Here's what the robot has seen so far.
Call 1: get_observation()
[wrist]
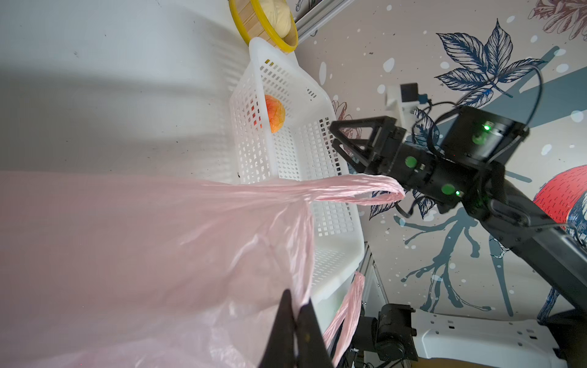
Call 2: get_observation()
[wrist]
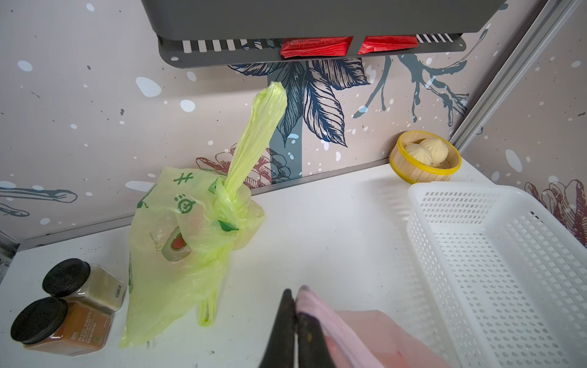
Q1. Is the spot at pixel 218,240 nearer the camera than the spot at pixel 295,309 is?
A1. No.

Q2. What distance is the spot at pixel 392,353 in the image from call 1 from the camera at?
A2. 39.2 cm.

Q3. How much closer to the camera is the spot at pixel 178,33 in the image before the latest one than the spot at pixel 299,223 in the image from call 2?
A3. 15.1 cm.

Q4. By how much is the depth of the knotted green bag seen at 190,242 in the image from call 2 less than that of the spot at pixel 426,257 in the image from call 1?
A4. 43.4 cm.

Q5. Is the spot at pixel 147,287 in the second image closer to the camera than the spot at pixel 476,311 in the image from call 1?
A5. Yes.

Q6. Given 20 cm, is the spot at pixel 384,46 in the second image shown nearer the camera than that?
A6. No.

